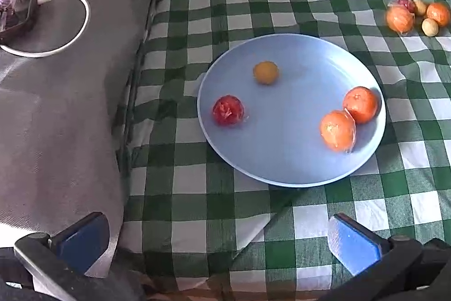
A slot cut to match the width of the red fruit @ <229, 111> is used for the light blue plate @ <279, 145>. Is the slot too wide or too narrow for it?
too narrow
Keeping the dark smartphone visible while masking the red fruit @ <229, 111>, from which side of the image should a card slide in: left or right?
right
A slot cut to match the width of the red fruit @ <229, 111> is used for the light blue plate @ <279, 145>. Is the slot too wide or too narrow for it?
too narrow
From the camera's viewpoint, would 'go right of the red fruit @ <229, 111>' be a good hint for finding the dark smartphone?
no
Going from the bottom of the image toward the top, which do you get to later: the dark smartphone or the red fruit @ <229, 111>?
the dark smartphone
